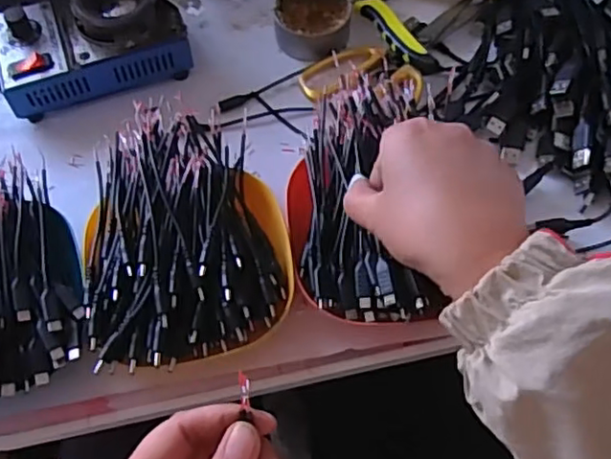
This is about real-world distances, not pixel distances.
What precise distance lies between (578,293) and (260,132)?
29.7 centimetres

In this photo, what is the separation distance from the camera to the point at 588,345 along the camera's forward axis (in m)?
0.258

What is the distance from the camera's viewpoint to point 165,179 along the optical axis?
0.410 m

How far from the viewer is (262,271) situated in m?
0.395

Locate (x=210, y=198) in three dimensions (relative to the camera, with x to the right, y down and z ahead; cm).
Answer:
(-6.5, -1.9, 41.3)

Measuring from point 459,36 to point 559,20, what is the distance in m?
0.076

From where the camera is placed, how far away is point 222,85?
520mm

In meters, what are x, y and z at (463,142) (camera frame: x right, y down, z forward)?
(0.079, -0.044, 0.331)

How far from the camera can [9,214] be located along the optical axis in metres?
0.407

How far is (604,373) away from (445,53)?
341 millimetres

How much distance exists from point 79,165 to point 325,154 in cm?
19.8

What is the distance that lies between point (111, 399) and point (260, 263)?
5.11 inches

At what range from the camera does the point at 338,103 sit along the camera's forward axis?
44.2 cm

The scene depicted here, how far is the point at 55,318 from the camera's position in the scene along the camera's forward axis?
37.3 cm

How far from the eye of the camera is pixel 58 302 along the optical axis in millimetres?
381

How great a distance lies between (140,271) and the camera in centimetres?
38.1

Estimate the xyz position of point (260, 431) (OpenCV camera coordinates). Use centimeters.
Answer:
(-2.2, 9.5, 28.4)
